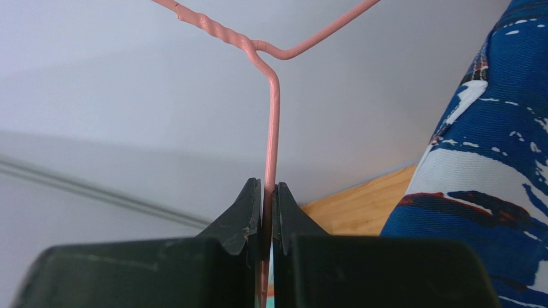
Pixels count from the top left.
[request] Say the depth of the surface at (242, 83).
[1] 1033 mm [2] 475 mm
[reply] 2
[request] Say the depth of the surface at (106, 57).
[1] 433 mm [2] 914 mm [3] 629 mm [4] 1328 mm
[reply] 1
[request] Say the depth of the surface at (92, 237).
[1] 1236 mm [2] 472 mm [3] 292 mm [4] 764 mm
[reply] 4
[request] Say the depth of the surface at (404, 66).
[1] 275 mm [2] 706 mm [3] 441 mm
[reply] 3
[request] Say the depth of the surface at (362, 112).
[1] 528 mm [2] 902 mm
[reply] 1
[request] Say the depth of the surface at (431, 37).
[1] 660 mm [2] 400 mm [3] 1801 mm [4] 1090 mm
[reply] 2
